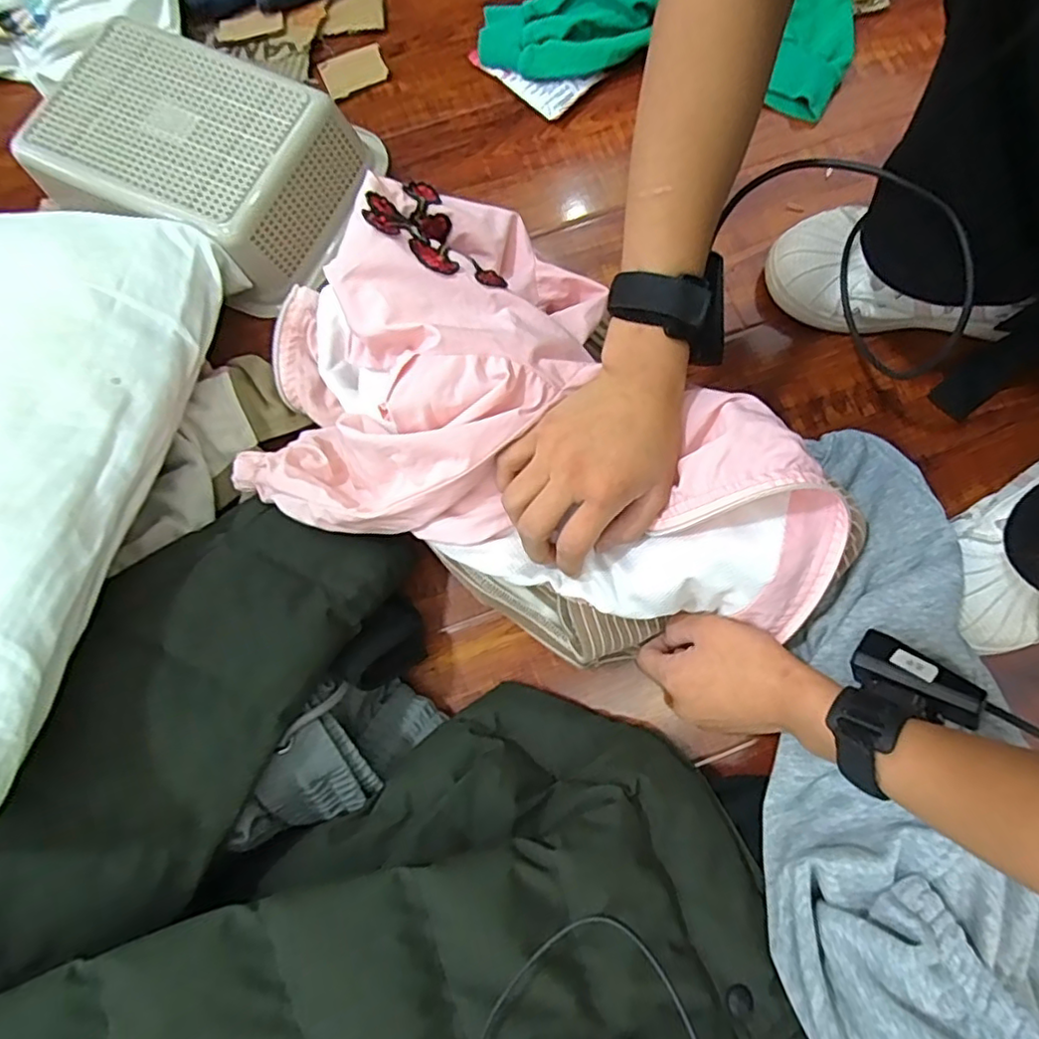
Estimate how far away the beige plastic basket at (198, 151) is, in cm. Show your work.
Edge pixels: (63, 80), (340, 238)
Physical span ≈ 26.9 cm
Span in pixels = √((340 - 63)² + (238 - 80)²) = 319 px
Focal length ≈ 630 px
Distance from the camera = focal length · physical span / span in pixels = 630 · 26.9 / 319 = 53.1 cm
